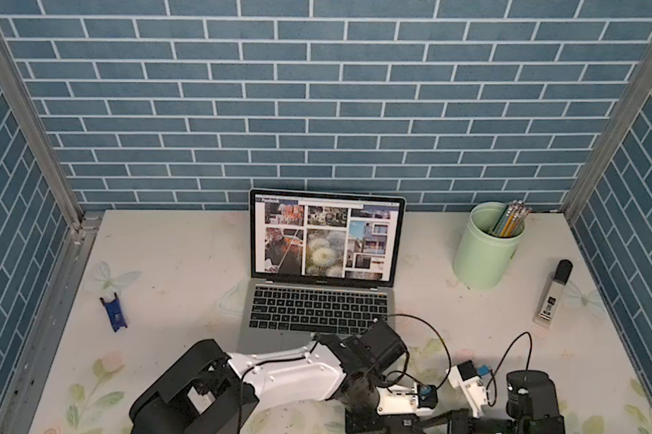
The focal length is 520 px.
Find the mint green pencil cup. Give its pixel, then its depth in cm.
(483, 260), 105.5 cm
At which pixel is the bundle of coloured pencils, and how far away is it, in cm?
(510, 222), 100.5 cm
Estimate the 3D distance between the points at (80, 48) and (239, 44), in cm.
28.9
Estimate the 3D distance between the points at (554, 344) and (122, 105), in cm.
98.5
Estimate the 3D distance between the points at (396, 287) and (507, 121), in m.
0.412
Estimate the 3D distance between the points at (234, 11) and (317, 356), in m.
0.620
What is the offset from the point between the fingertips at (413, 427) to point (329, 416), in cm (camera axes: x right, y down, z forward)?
-13.4, 0.4, 7.1
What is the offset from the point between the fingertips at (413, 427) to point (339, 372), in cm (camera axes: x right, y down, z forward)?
-13.5, -13.3, -19.8
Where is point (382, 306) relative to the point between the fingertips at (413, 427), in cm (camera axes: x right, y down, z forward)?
-2.0, -18.1, 20.5
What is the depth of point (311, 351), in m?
0.643
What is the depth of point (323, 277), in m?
1.083
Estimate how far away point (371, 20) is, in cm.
90.9
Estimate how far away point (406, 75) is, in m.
0.988
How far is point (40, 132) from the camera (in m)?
1.072
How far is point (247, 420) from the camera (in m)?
0.515
